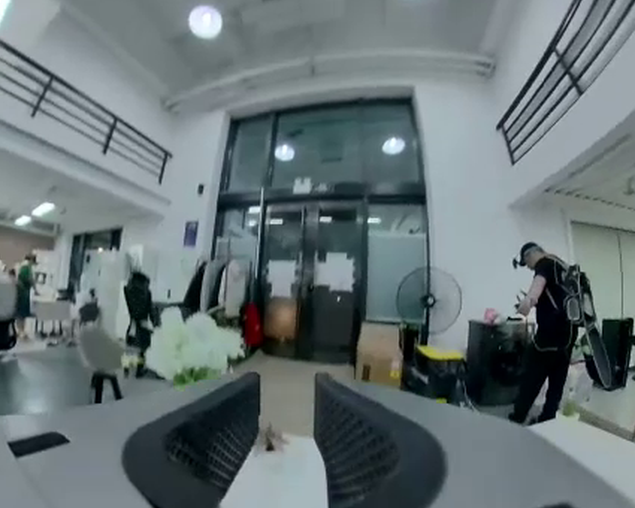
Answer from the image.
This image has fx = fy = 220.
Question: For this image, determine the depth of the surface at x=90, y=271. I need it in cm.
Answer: 441.2 cm

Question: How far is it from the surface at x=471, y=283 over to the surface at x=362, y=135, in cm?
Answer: 317.9 cm

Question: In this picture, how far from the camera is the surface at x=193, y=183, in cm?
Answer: 412.6 cm

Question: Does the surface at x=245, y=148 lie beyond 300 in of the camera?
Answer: No

